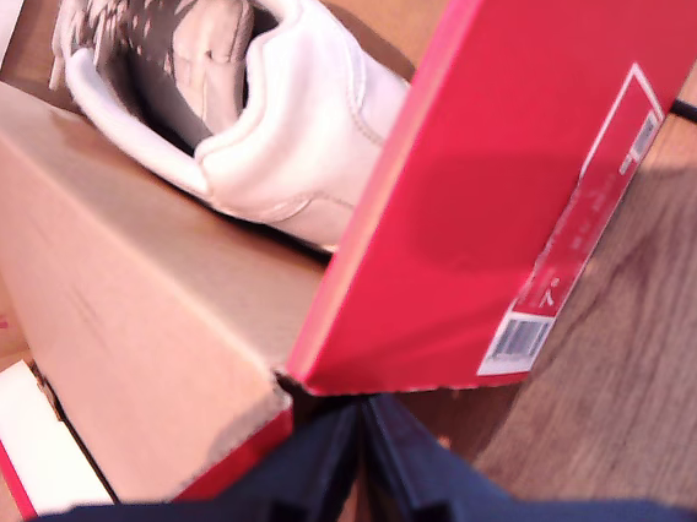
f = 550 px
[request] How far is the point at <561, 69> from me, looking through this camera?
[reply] I'd say 11.1 cm.
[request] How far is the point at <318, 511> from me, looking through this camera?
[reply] I'd say 7.9 cm.
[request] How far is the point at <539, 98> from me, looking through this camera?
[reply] I'd say 11.0 cm.
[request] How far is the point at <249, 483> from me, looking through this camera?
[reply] I'd say 8.4 cm.
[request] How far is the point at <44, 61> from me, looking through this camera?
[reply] I'd say 34.6 cm.
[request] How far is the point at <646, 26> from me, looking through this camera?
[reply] I'd say 13.0 cm.
